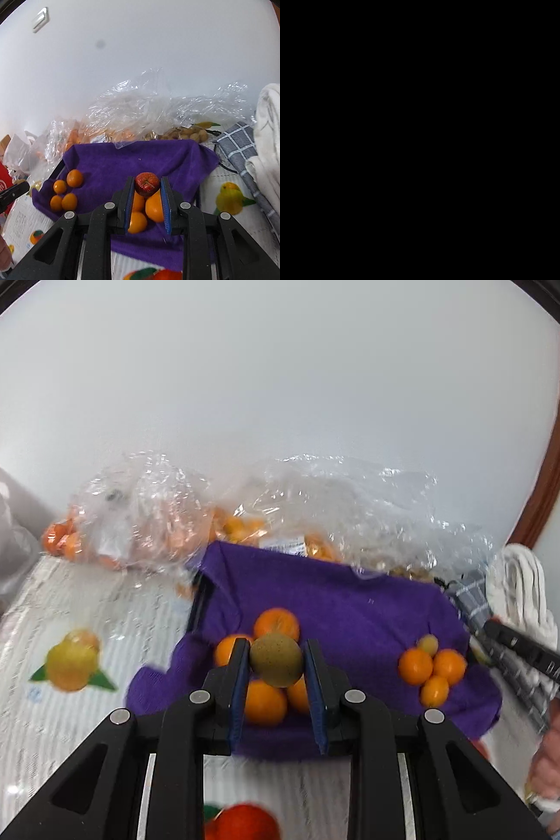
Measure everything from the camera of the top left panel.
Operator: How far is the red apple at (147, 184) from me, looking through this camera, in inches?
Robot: 4.2in or so.
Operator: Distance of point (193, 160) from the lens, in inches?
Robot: Point (193, 160) sits about 8.5in away.
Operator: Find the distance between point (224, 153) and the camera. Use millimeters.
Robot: The camera is 226mm from point (224, 153).
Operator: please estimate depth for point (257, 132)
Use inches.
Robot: 7.4in from the camera.
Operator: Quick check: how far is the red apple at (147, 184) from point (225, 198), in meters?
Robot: ~0.154m
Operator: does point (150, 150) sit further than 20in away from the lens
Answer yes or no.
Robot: no
